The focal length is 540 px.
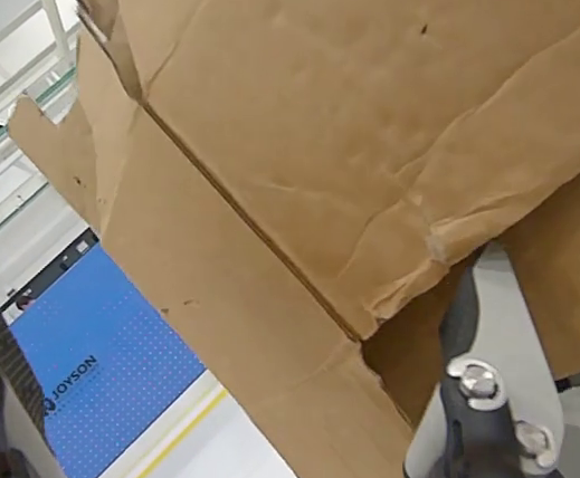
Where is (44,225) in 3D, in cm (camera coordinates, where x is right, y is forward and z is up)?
(-286.2, 602.7, 16.3)

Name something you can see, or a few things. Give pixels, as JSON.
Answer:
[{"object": "carton", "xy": [359, 84]}]

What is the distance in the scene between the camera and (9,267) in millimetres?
5883

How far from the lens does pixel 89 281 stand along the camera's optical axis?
2780 mm

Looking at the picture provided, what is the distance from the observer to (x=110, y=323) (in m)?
2.79

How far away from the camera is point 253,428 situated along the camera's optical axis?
225.9cm

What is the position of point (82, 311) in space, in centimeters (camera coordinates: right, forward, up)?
(-109.6, 274.8, -38.2)

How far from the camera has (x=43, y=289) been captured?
8.916 ft

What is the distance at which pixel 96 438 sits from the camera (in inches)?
106.35

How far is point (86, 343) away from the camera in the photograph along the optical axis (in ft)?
8.99

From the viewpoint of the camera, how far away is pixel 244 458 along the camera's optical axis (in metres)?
2.12
